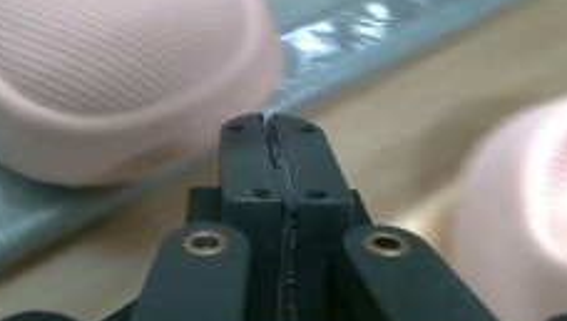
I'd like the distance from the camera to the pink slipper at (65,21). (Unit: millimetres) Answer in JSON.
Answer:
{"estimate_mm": 127}
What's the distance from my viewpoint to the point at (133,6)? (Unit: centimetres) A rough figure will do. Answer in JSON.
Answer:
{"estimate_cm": 13}
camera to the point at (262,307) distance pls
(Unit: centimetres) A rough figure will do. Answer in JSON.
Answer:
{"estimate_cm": 9}
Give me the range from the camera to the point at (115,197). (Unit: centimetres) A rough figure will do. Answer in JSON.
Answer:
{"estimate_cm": 14}
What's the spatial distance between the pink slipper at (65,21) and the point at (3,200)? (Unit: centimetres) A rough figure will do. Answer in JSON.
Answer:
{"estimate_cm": 5}
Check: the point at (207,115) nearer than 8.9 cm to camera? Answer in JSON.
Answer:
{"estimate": false}
